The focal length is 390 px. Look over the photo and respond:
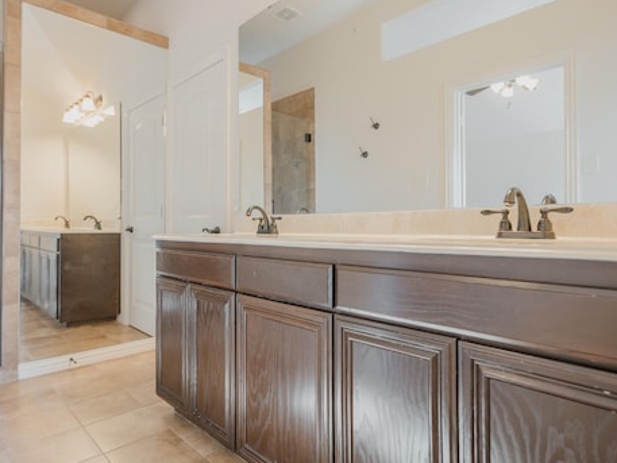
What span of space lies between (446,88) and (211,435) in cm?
167

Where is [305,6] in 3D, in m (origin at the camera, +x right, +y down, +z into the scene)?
(-0.02, -1.16, 1.98)

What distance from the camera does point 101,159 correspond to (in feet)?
10.6

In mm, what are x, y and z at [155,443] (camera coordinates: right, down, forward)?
(-684, 942, 1718)

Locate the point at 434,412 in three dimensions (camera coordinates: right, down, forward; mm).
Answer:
(287, 419, 953)

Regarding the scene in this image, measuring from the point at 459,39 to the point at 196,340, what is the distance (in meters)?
1.59

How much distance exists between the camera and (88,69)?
300 cm

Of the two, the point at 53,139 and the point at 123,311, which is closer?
the point at 53,139

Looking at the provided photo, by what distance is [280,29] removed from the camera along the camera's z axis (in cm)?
211

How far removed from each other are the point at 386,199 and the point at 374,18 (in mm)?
810

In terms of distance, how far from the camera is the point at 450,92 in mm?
1491

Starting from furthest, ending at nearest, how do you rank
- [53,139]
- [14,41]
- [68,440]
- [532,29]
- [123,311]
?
1. [123,311]
2. [53,139]
3. [14,41]
4. [68,440]
5. [532,29]

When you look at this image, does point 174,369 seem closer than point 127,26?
Yes

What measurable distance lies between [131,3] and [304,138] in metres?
2.72

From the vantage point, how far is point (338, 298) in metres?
1.15

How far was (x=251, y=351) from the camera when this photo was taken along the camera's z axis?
1.42 meters

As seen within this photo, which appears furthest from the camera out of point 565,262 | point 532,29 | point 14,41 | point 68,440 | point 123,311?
point 123,311

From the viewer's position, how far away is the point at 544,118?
128 centimetres

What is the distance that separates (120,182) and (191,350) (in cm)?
215

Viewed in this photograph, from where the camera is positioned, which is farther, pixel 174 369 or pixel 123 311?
pixel 123 311

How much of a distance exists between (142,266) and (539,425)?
2999 millimetres

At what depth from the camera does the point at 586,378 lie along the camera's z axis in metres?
0.75

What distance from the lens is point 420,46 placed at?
157 centimetres
